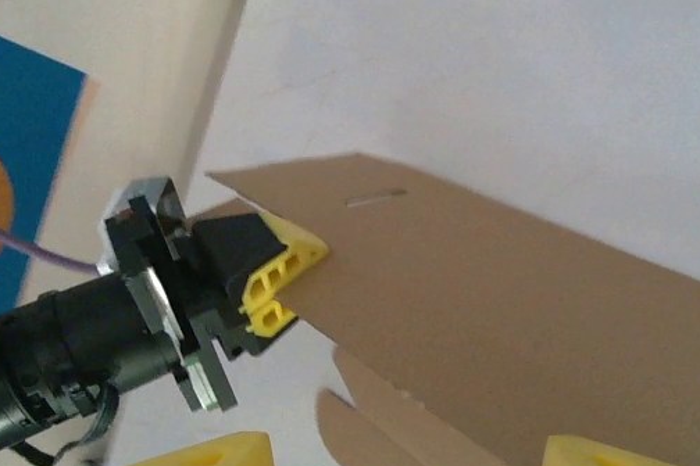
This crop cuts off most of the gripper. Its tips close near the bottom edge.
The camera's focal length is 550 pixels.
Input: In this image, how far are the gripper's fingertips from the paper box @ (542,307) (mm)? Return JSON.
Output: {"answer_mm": 180}
